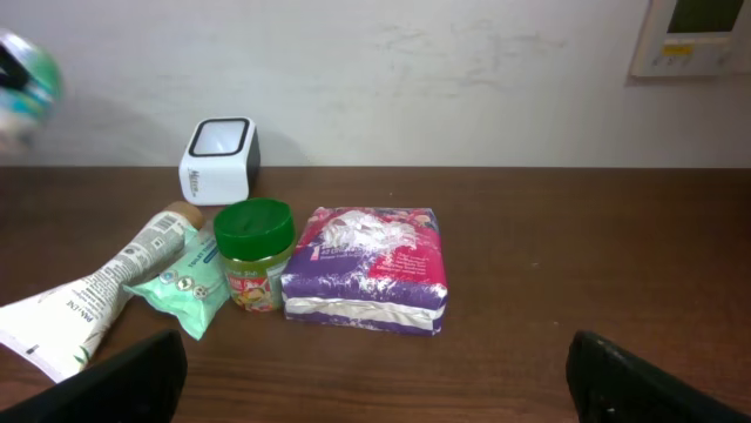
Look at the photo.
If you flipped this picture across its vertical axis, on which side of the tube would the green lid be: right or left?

left

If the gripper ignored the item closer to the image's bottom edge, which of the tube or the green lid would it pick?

the green lid

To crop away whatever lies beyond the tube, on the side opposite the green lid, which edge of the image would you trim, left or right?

left

